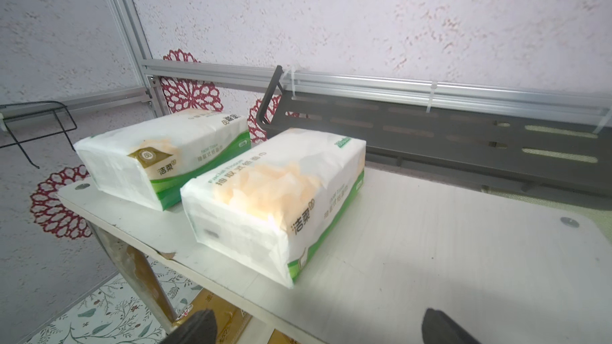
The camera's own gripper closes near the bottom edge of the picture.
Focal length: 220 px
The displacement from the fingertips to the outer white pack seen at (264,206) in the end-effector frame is 3.1 centimeters left, 2.6 centimeters up and 4.9 centimeters forward.
